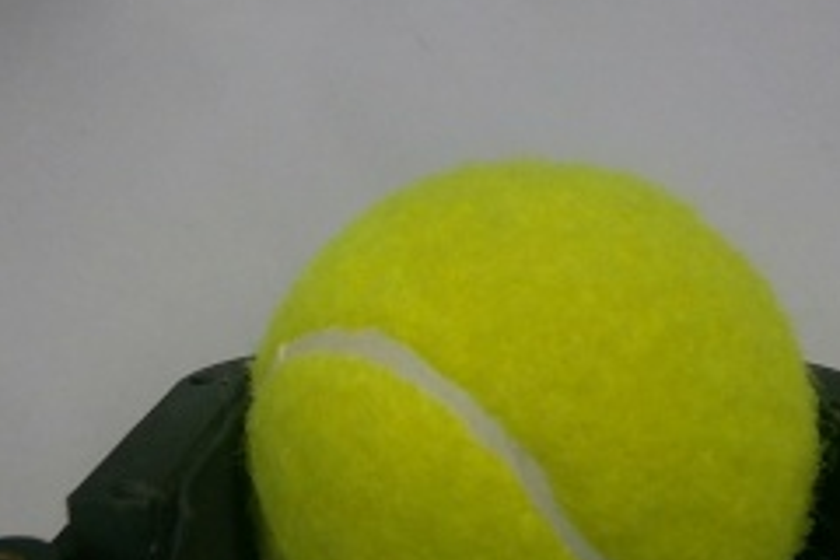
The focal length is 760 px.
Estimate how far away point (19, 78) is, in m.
0.159
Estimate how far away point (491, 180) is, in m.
0.077
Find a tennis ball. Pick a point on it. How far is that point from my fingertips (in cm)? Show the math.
Where the fingertips would meet: at (514, 407), depth ~ 11.2 cm
Tennis ball: at (533, 404), depth ~ 6.3 cm
Ahead = object depth - fingertip depth = 6.3 - 11.2 = -4.9 cm
Right of the fingertips ~ -0.2 cm
Down from the fingertips ~ -0.3 cm
Straight-line distance = sqrt(ahead**2 + right**2 + down**2) = sqrt((-4.9)**2 + (-0.2)**2 + (-0.3)**2) = 4.9 cm
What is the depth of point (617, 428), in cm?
6.3
